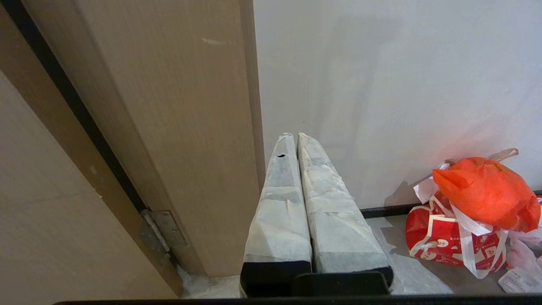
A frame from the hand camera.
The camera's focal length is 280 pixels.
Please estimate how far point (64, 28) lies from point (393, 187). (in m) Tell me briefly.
0.862 m
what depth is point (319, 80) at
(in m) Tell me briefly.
I'd estimate 0.580 m.
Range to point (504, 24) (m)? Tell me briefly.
0.533 m from the camera.
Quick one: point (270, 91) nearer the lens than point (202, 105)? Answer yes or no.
No
